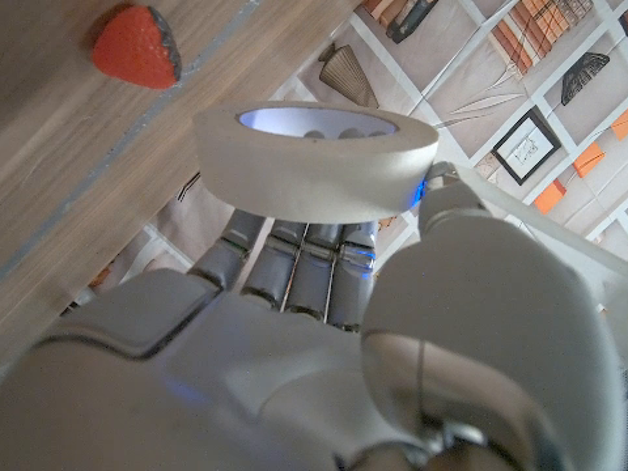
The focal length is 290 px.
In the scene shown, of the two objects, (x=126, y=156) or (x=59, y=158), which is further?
(x=126, y=156)

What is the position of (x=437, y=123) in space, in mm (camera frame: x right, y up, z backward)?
(239, 199, -564)

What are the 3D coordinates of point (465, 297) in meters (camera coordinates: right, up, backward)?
(0.027, -0.010, -0.051)

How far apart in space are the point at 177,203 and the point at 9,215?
32.0 cm

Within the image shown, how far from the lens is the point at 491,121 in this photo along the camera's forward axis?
57.0 centimetres

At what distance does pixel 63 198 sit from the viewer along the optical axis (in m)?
0.277

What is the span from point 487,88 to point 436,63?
111mm

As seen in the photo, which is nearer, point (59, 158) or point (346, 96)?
point (59, 158)

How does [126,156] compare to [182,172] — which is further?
[182,172]

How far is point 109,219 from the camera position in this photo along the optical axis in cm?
39.7

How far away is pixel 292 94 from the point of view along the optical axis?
54.1cm

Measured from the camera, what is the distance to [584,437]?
0.041 m

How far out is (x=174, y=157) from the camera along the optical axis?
0.409 metres

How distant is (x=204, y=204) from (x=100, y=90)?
1.154ft

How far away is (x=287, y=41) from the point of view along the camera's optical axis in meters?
0.408

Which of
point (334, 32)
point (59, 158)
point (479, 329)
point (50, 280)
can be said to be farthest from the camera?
point (334, 32)

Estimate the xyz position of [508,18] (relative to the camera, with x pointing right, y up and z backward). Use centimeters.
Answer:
(36.2, 37.1, -54.8)

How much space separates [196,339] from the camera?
64mm

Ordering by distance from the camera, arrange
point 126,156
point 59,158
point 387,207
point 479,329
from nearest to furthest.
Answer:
1. point 479,329
2. point 387,207
3. point 59,158
4. point 126,156

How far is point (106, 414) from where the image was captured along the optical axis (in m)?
0.049

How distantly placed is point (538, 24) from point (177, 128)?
665mm

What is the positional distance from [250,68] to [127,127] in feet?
0.584

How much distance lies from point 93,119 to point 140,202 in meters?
0.225
